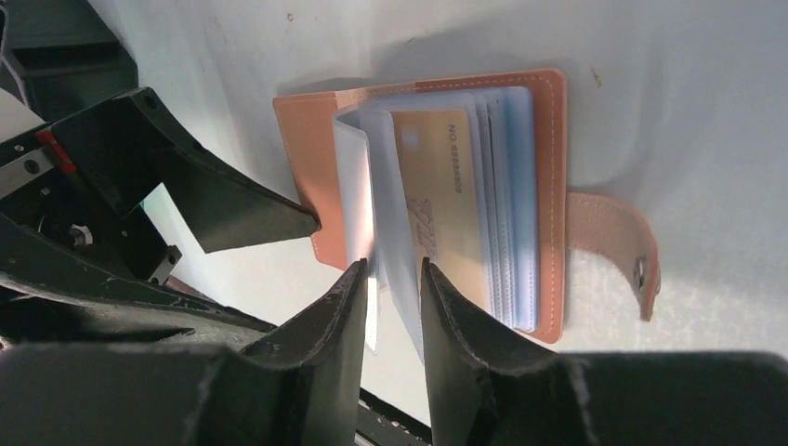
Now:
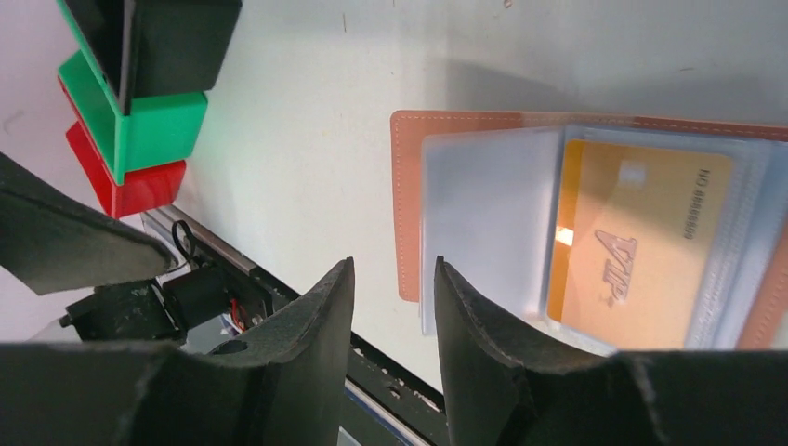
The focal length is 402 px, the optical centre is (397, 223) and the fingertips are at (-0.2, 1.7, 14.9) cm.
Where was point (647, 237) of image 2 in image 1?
[434, 196]
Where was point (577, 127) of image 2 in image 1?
[371, 105]
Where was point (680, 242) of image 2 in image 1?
[456, 196]
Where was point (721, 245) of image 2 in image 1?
[482, 194]
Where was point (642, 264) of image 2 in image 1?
[439, 223]
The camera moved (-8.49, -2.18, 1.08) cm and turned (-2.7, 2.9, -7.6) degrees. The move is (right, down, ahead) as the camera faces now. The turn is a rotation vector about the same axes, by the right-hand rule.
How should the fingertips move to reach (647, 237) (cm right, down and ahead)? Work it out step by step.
Same point in image 1: (434, 196)
Lens distortion: small
Corrected for the turn = (434, 196) rotated by (2.7, -2.9, 7.6) degrees = (418, 181)
Disparity in x = 418 - 647 = -229 px
Pixels from centre = 418 - 397 = 21 px
Depth = (focal length × move right - pixels from centre × move ahead) / disparity = (402 × (-8.49) - 21 × 1.08) / (-229) = (-3412.98 - 22.68) / (-229) = -3435.66 / (-229) = 15.0 cm
Right of the camera = (x - centre x) × depth / focal length = (647 - 397) × 15.0 / 402 = 9.3 cm
Down from the camera = (y - centre y) × depth / focal length = (237 - 223) × 15.0 / 402 = 0.5 cm
Offset = (right, down, depth) - fingertips = (9.3, 0.5, 15.0) - (-0.2, 1.7, 14.9) = (9.5, -1.2, 0.1) cm
Between the fingers? no
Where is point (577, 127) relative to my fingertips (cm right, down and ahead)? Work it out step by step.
Same point in image 1: (371, 105)
Lens distortion: small
Corrected for the turn = (371, 105) rotated by (2.7, -2.9, 7.6) degrees = (367, 80)
Disparity in x = 367 - 577 = -210 px
Pixels from centre = 367 - 397 = -30 px
Depth = (focal length × move right - pixels from centre × move ahead) / disparity = (402 × (-8.49) - (-30) × 1.08) / (-210) = (-3412.98 - (-32.4)) / (-210) = -3380.58 / (-210) = 16.1 cm
Right of the camera = (x - centre x) × depth / focal length = (577 - 397) × 16.1 / 402 = 7.2 cm
Down from the camera = (y - centre y) × depth / focal length = (127 - 223) × 16.1 / 402 = -3.8 cm
Offset = (right, down, depth) - fingertips = (7.2, -3.8, 16.1) - (-0.2, 1.7, 14.9) = (7.4, -5.5, 1.2) cm
Between the fingers? no
